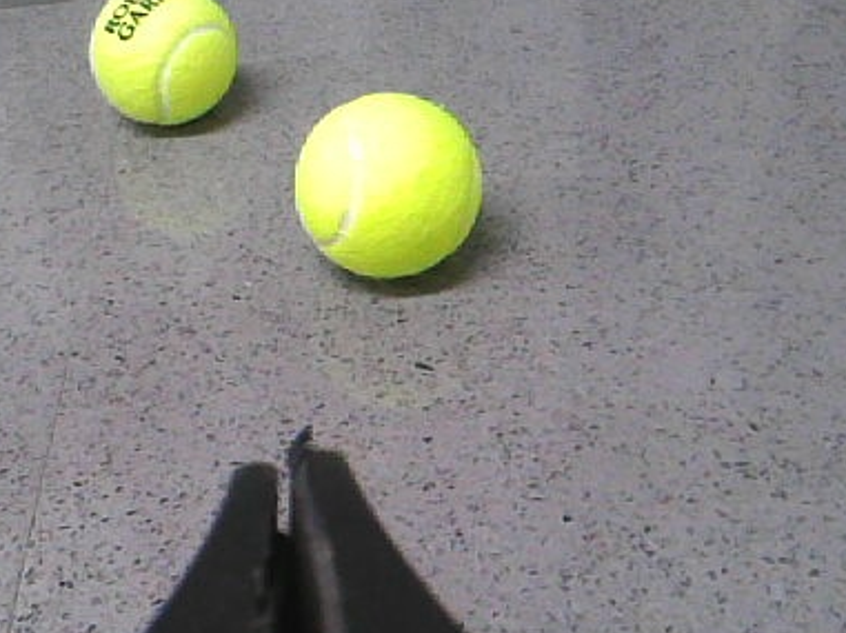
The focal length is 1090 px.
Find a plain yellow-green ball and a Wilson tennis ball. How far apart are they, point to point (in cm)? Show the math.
Plain yellow-green ball: at (389, 167), depth: about 36.8 cm
Wilson tennis ball: at (160, 38), depth: about 47.7 cm
Offset across the image: about 10.8 cm
Depth offset = 47.7 - 36.8 = 10.9 cm
Total distance = sqrt(offset across the image^2 + depth offset^2) = sqrt(10.8^2 + 10.9^2) = 15.3 cm
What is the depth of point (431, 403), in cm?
34.8
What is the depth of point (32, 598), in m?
0.303
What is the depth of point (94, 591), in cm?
30.3
